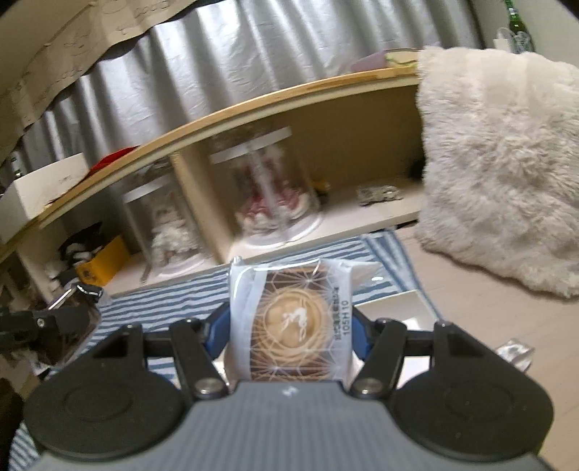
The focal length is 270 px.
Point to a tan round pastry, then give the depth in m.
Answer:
(295, 319), 0.113 m

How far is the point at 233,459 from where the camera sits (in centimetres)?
3.5

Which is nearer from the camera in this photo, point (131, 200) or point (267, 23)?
point (131, 200)

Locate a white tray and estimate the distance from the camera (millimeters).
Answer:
(402, 308), 320 millimeters

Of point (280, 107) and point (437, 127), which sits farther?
point (280, 107)

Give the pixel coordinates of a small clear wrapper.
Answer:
(514, 351)

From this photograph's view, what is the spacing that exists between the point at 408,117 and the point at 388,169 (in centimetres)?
16.8

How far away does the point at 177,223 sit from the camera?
1.894 feet

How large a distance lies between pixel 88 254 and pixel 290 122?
70.3 centimetres

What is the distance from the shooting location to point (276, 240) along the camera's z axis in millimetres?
567

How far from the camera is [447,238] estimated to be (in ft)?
1.273

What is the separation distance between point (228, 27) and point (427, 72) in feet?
1.912

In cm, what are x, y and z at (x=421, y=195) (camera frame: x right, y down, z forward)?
(30.6, -11.8, 56.8)

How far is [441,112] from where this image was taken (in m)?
0.338

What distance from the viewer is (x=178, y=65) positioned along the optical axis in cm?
61.7

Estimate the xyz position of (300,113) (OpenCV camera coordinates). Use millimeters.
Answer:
(29, -355, 661)

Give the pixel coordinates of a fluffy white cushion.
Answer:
(507, 163)

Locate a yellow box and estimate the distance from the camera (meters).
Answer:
(105, 261), 0.698 meters

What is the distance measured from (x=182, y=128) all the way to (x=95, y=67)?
623 millimetres

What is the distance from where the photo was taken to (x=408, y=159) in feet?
2.330

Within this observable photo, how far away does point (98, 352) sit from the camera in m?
0.064

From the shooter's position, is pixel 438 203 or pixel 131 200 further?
pixel 131 200
